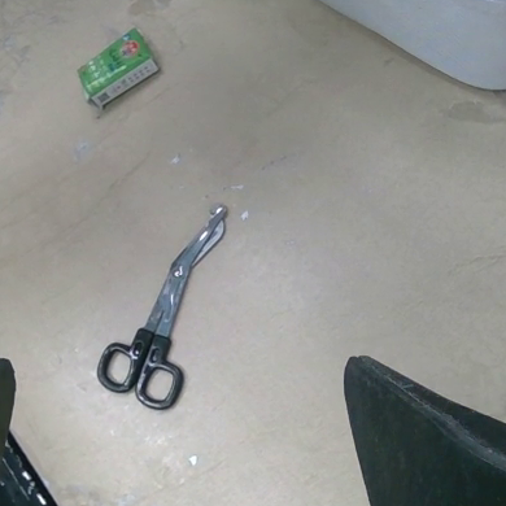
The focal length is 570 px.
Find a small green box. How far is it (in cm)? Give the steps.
Location: (122, 65)
Edges: (85, 90), (148, 47)
Span in the image = sqrt((148 - 85)^2 + (90 - 47)^2) = 76 px
Physical span ≈ 5.8 cm
Distance = focal length * physical span / span in the image = 570 * 5.8 / 76 = 43.5 cm
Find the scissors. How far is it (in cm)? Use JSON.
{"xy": [148, 348], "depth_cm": 38.5}
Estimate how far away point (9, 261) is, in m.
0.449
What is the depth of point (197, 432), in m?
0.365
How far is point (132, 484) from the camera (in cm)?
37.3
